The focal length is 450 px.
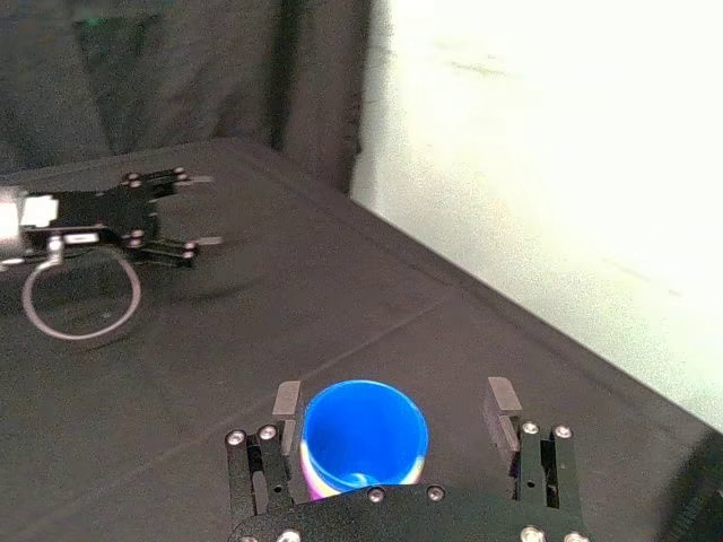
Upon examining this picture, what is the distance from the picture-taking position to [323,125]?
870 millimetres

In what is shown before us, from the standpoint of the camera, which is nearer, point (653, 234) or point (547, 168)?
point (653, 234)

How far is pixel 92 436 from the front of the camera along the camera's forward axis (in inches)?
12.93

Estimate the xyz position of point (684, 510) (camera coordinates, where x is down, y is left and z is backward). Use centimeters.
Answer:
(16.3, -22.2, -30.9)

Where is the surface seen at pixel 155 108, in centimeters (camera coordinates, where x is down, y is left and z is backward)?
(-28.6, 35.5, -74.5)

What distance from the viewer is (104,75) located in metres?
0.676

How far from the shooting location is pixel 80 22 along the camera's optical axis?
2.048 ft

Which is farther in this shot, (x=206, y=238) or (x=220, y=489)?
(x=206, y=238)

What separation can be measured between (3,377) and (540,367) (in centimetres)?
46.4

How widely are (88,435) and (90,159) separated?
561 millimetres

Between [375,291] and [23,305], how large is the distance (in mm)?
355

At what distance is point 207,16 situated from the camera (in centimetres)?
70.6

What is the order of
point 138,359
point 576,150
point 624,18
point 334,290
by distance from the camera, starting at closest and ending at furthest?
point 138,359
point 334,290
point 624,18
point 576,150

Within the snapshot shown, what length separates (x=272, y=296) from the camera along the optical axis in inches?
18.64

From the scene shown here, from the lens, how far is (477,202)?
32.34 inches

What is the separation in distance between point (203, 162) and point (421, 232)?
466 millimetres

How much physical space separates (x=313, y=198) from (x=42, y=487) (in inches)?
18.44

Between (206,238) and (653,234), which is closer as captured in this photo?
(206,238)

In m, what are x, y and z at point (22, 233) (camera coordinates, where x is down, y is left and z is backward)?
(-0.035, 0.268, -0.343)

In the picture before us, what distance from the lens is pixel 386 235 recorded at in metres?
0.587

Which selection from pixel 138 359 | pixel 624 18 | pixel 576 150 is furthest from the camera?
pixel 576 150

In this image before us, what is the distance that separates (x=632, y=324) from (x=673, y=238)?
147mm

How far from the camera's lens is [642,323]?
646mm
